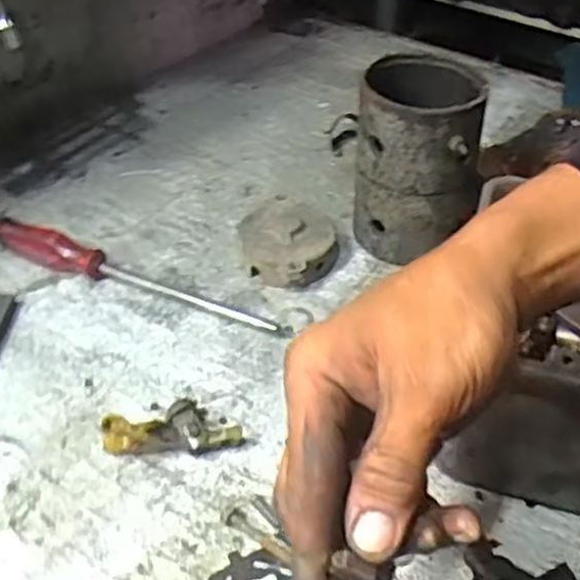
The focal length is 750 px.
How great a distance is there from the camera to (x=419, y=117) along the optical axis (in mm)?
472

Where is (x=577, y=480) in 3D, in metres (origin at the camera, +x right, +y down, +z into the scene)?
(0.149, 0.098, 0.386)

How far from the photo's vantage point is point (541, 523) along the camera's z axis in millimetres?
407

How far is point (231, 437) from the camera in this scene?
0.44m

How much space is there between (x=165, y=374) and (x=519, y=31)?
1261 mm

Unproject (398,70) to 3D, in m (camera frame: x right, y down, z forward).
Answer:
(0.079, -0.160, 0.531)

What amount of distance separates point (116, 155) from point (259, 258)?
0.712 feet

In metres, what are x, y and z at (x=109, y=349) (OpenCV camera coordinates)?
(-0.115, 0.037, 0.508)

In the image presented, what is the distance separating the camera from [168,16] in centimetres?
77.5

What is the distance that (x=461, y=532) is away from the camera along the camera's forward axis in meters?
0.28

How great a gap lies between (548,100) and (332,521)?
0.62m

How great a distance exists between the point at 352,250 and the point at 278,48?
36.0cm

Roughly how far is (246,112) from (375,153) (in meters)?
0.26

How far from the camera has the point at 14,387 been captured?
484 millimetres

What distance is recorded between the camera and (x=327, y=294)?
21.23 inches

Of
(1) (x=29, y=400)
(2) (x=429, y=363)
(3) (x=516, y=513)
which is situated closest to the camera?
(2) (x=429, y=363)

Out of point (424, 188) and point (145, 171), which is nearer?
point (424, 188)

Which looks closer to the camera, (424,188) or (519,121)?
(424,188)

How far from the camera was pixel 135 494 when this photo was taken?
0.43 meters

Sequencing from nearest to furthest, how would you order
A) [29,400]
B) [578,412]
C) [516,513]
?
[578,412] → [516,513] → [29,400]

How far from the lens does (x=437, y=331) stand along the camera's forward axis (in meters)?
0.27

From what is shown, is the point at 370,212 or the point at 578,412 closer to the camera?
the point at 578,412

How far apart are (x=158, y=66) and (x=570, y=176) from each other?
576 millimetres
